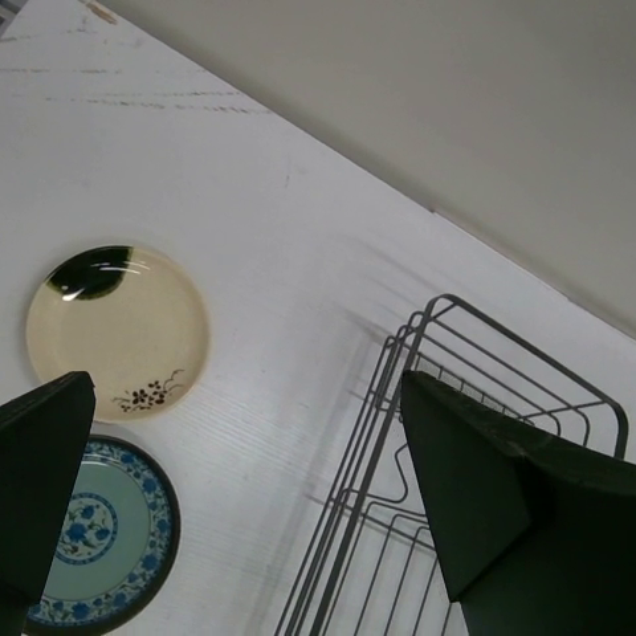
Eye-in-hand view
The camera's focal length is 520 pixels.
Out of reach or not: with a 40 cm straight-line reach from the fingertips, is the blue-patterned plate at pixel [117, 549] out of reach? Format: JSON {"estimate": false}
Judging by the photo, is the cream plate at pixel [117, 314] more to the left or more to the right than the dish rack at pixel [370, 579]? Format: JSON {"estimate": "left"}
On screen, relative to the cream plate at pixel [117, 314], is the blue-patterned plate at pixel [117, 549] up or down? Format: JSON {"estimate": "down"}
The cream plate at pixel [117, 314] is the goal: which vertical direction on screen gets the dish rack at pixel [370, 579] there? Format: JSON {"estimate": "up"}
